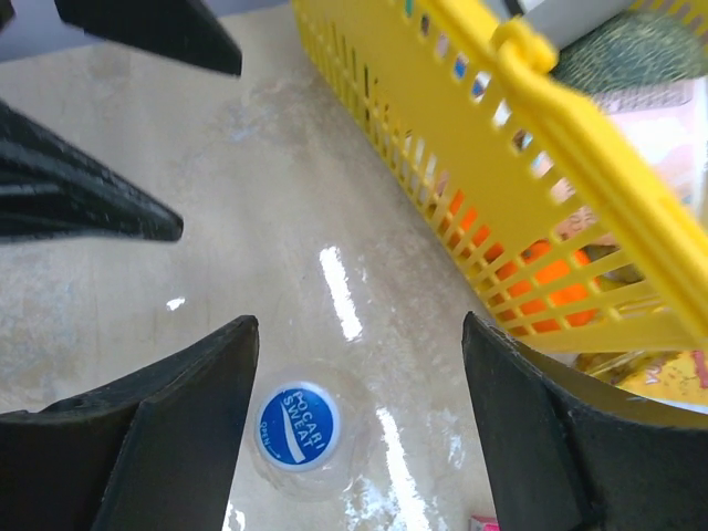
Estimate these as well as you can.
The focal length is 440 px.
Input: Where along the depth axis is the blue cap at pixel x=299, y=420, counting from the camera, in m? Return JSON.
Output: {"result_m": 0.144}
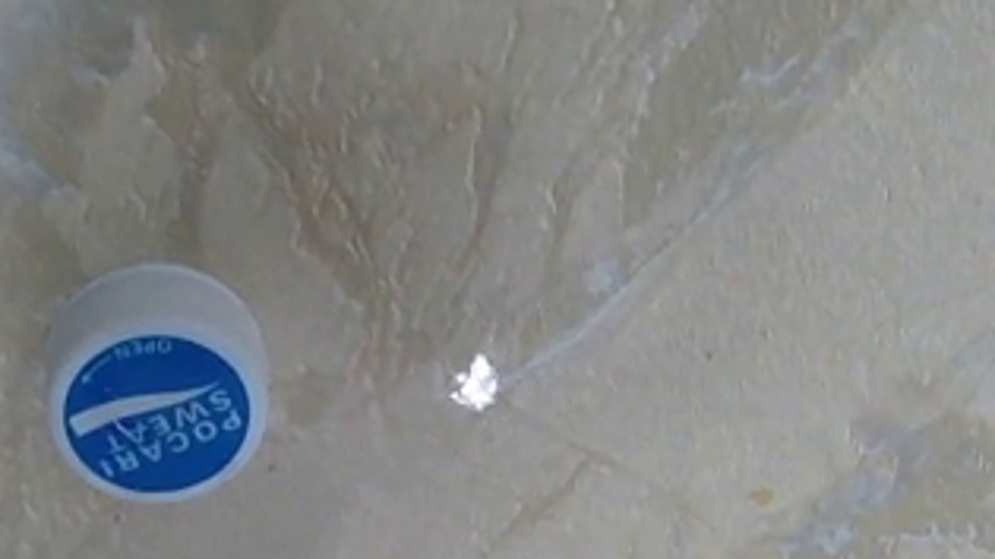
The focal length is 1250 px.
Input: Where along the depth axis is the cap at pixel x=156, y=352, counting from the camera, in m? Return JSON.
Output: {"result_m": 0.159}
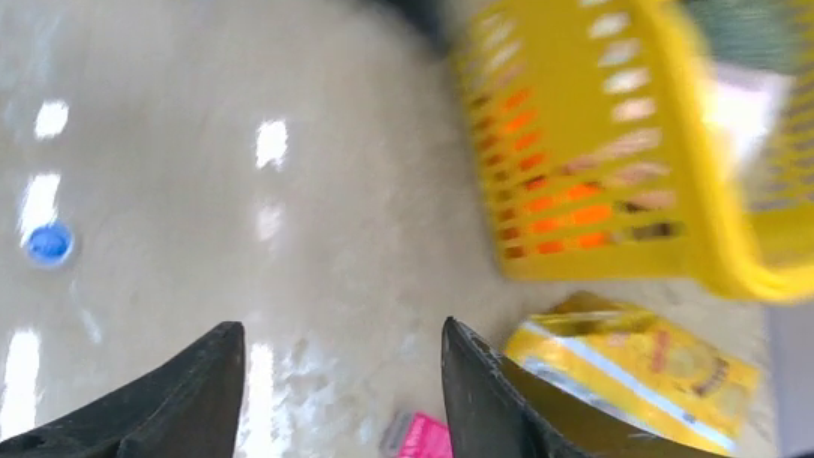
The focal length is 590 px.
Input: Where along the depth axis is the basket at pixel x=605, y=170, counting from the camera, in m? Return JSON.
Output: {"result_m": 0.321}
